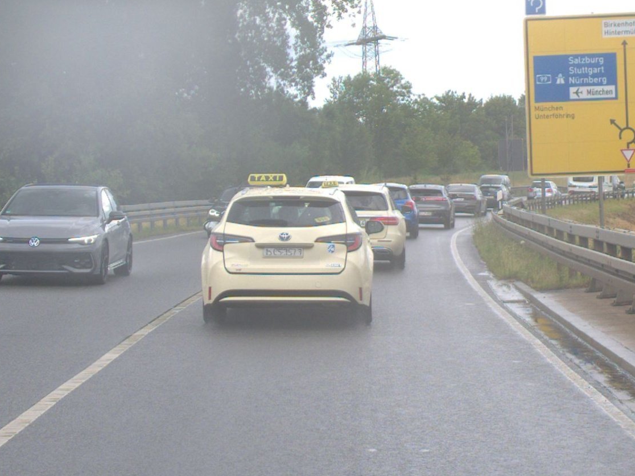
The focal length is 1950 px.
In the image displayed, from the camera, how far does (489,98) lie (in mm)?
54476

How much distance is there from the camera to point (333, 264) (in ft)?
62.8

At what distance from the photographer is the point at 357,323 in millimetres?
20705

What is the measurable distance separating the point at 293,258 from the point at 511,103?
1413 inches

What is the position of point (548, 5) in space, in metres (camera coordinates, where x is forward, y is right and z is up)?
(54.27, 6.44, 6.45)

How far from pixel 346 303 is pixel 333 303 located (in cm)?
13

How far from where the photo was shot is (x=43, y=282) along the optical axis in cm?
2844

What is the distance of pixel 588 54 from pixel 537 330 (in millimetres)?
34843

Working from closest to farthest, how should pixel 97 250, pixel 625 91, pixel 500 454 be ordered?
pixel 500 454
pixel 97 250
pixel 625 91

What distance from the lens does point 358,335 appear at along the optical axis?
19.3m

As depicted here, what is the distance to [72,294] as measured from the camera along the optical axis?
2565 cm

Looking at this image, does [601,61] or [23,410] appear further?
[601,61]

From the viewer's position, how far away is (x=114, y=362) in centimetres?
1628

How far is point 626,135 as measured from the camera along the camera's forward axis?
5417cm

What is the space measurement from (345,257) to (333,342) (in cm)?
105

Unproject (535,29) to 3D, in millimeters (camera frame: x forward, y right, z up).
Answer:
(54173, 6077, 5757)

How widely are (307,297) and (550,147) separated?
3601 cm

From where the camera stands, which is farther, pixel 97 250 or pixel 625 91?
pixel 625 91

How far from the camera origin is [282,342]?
18.5m

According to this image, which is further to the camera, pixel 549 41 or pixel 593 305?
pixel 549 41

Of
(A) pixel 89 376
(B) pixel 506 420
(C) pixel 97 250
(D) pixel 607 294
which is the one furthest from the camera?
(C) pixel 97 250

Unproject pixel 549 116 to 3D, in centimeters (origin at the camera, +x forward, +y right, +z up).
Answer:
(5442, 648, 338)

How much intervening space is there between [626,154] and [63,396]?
41746 mm
